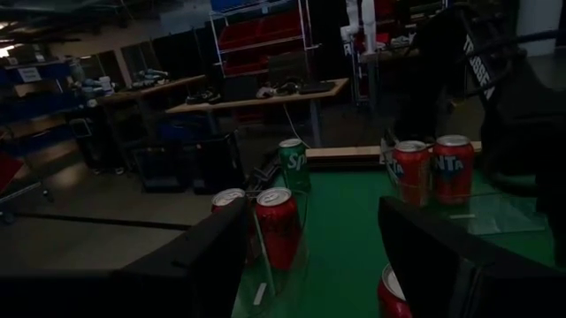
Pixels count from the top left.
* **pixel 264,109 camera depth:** 137 in
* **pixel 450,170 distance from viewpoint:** 20 in
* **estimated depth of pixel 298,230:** 18 in
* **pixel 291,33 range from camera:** 138 in
